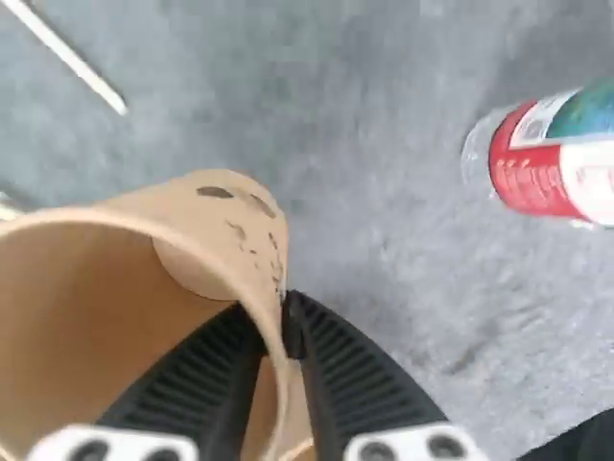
What's the distance from my viewpoint to the point at (x=450, y=32)?
=> 259 mm.
How much farther into the scene does the point at (x=600, y=310) lie than the point at (x=132, y=16)?
=> 82 mm.
The point at (x=357, y=87) is how far from the camera?
=> 254 mm.
Tell me how far into the scene the point at (x=118, y=174) sits, measured from the camera.
=> 236 mm.
How far back from the lens is the point at (x=374, y=161)?
=> 262 mm.
Judging from the image, how far is the point at (x=357, y=87) from the point at (x=600, y=310)?
=> 232 mm.
